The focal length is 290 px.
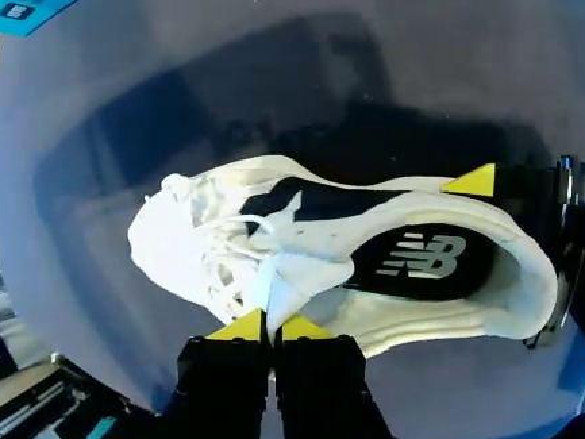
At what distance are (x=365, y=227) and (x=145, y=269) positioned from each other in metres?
0.173

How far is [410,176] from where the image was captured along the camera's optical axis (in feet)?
0.651

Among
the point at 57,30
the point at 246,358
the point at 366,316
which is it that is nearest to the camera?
the point at 246,358

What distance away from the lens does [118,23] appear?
21.8cm

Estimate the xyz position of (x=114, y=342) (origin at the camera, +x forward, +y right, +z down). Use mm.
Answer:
(331, -255, 186)

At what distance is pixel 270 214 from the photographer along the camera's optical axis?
14.3 centimetres

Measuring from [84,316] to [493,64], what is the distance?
583 mm

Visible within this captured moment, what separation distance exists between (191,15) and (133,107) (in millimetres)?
108

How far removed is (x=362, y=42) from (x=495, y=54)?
11.3cm

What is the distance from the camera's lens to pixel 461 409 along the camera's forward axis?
0.767 ft

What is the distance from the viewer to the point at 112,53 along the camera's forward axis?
228 mm

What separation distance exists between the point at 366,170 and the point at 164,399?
411 millimetres

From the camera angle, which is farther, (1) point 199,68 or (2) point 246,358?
(1) point 199,68

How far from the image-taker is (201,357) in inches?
3.15

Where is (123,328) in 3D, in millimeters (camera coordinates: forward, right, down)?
(315, -222, 152)

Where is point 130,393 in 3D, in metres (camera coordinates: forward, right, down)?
(0.360, -0.265, 0.303)

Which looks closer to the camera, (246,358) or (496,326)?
(246,358)

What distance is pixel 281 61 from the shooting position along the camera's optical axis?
0.198m

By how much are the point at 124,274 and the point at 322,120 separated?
0.272 meters

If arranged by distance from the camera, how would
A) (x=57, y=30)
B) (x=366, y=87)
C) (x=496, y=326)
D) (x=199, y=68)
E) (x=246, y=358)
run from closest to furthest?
1. (x=246, y=358)
2. (x=496, y=326)
3. (x=366, y=87)
4. (x=199, y=68)
5. (x=57, y=30)

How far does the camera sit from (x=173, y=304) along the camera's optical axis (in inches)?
10.94

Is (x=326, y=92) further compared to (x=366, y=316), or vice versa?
(x=326, y=92)

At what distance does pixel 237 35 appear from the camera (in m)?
0.199
